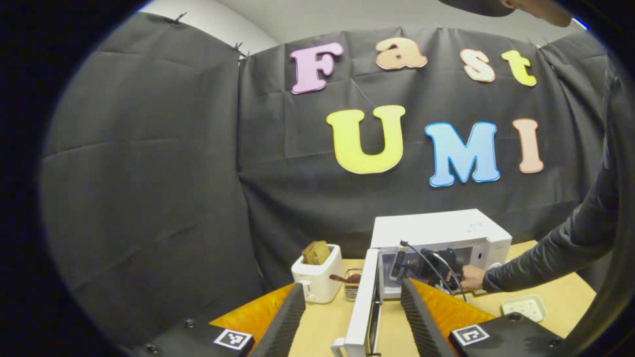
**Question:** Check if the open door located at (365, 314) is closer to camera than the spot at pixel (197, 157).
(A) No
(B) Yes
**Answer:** B

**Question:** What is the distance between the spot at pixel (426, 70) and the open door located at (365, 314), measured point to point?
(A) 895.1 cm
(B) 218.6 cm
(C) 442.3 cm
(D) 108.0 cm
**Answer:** D

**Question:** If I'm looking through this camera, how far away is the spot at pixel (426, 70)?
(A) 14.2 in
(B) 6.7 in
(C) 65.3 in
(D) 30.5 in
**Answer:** D

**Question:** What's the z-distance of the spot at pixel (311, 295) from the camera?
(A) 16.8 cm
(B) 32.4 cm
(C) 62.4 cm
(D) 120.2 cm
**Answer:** C

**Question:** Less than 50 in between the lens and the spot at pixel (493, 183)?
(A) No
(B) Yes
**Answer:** B

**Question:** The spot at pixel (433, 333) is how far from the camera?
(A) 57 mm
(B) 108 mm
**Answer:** A

